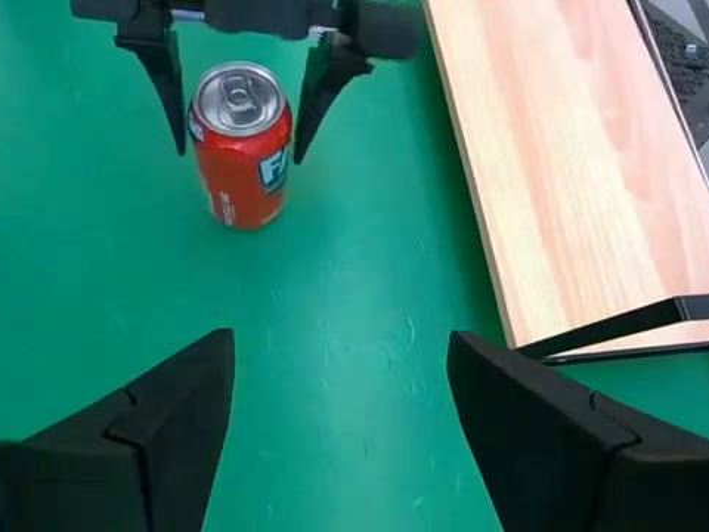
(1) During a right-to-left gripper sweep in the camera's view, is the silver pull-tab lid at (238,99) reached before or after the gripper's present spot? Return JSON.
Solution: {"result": "after"}
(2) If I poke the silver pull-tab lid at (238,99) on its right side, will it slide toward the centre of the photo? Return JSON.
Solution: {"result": "no"}
